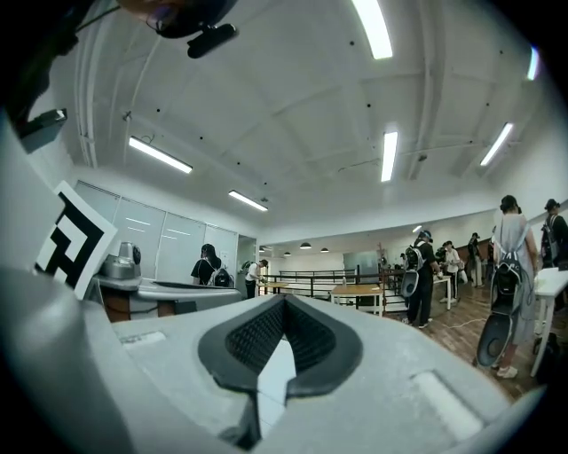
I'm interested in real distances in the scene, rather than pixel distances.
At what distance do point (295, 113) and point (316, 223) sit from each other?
2838mm

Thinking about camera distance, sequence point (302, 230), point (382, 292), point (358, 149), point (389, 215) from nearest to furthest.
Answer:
point (382, 292) → point (358, 149) → point (389, 215) → point (302, 230)

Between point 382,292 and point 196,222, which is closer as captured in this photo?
point 382,292

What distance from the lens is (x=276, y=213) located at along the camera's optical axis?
476.1cm

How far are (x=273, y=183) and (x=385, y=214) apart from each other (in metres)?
3.154

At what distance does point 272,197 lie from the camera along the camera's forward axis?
4419 millimetres

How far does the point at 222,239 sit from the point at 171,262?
57.56 inches

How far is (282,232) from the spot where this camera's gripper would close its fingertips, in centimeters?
433.6

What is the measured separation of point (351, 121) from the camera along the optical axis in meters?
1.822

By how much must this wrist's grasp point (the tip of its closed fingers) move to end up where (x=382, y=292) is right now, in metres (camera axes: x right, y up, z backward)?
(1.691, -1.085, -1.852)

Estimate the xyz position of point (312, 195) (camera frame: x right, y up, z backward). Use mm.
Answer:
(823, 1050, -4187)

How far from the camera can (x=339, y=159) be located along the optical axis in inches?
108.30

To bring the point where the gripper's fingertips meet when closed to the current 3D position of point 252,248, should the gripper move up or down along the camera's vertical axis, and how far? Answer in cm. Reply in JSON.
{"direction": "down", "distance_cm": 67.4}

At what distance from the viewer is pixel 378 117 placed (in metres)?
1.626

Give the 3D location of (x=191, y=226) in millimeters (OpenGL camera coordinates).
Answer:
(-2339, 41, -2868)

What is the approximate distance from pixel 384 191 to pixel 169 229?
5.368 metres

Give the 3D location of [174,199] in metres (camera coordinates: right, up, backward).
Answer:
(-2.640, 0.685, -2.563)

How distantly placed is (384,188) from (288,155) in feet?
8.847

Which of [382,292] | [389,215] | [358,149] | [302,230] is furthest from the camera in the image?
[302,230]

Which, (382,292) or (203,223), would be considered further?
(203,223)

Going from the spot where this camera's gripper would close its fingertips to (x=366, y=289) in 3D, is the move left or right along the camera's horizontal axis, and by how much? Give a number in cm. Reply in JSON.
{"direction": "right", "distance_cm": 160.4}

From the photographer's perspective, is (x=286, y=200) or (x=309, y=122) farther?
(x=286, y=200)

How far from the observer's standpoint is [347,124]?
191.5 cm

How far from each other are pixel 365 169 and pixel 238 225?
12.988 ft

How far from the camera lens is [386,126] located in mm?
1738

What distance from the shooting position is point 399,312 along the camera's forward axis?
2.222 metres

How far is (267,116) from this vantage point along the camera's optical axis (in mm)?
1870
